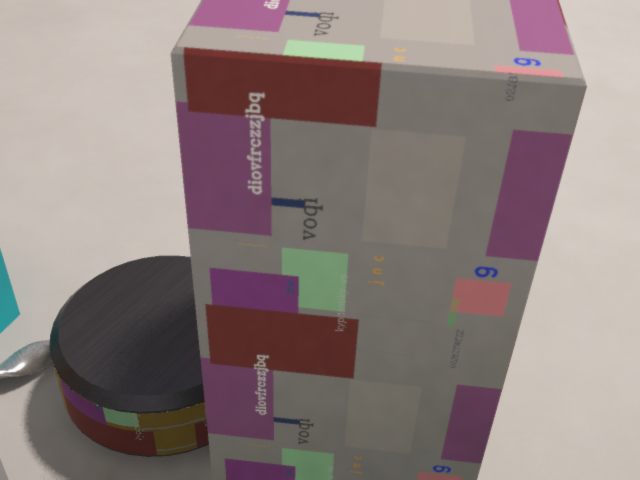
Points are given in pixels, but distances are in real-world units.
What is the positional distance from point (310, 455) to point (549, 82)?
0.104 meters

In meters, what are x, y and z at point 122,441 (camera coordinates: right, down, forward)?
(-0.074, 0.075, 0.288)

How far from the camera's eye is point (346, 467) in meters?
0.179

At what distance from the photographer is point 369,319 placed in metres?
0.148

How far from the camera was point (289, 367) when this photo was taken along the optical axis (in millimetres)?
160

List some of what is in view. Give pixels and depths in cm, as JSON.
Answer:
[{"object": "can", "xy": [133, 358], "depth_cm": 28.9}]

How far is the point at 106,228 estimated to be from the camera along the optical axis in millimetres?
403

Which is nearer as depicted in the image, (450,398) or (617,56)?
(450,398)

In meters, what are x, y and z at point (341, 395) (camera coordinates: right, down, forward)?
(0.005, 0.033, 0.163)

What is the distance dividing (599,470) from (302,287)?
0.676ft

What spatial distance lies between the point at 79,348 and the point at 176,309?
0.131 feet

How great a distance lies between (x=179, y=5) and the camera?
627mm

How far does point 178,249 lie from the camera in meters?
0.392

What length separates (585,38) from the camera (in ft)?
1.977

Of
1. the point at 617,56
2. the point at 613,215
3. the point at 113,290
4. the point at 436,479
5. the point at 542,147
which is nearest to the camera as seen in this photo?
the point at 542,147

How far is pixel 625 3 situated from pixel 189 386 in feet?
1.809

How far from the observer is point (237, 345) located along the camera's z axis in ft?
0.515

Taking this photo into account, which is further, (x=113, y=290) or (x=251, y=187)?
(x=113, y=290)
